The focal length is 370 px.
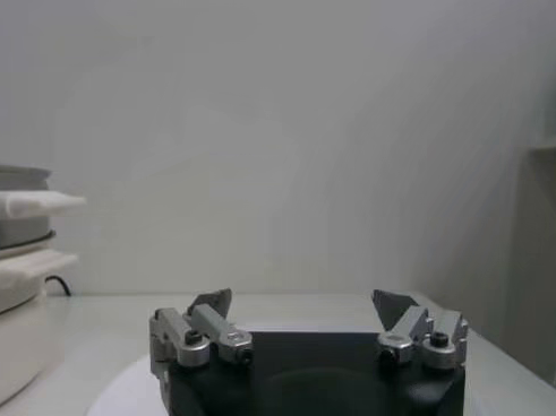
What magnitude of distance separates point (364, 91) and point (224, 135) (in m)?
0.262

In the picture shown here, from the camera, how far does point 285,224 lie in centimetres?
68.1

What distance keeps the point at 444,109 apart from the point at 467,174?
0.420ft

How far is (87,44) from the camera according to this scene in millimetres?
654

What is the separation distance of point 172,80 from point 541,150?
67.9 cm

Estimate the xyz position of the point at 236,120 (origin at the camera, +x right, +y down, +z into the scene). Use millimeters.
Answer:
(-75, -156, 664)

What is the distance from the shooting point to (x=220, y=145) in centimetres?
66.8

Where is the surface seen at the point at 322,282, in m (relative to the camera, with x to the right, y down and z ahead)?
(0.083, 0.138, 0.691)

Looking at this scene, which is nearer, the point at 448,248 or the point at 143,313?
the point at 143,313

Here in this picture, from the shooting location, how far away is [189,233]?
681 mm

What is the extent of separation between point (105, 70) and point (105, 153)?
5.69 inches

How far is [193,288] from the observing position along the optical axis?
689mm

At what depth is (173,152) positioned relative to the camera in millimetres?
669

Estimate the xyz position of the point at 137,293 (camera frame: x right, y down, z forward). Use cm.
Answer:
(-25.9, 15.8, 68.7)

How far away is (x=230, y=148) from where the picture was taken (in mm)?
669

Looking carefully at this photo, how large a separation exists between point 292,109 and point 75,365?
1.643 feet

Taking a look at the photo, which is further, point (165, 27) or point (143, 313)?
point (165, 27)

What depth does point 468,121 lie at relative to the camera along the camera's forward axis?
668 millimetres

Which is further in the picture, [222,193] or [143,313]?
[222,193]

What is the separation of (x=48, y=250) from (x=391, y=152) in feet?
1.799

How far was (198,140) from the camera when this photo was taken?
667mm
